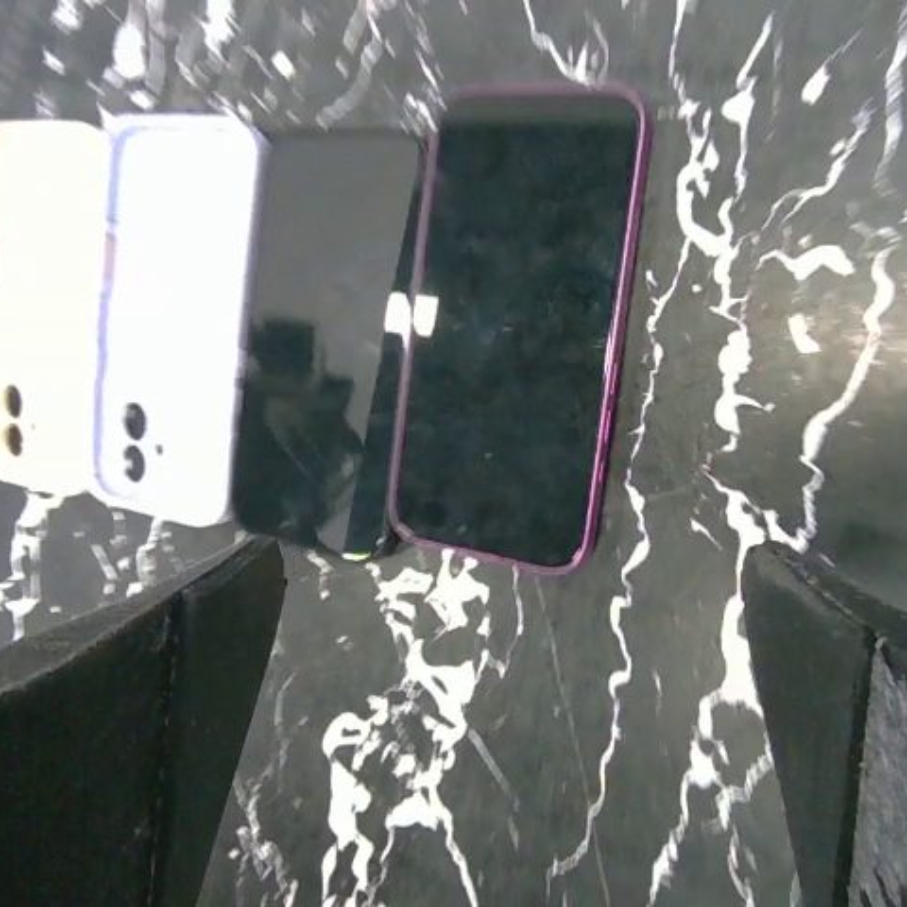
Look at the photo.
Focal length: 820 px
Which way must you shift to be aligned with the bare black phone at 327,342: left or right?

left

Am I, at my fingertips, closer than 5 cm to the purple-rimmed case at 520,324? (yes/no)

No.

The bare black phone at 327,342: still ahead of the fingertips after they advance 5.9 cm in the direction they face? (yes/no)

Yes.

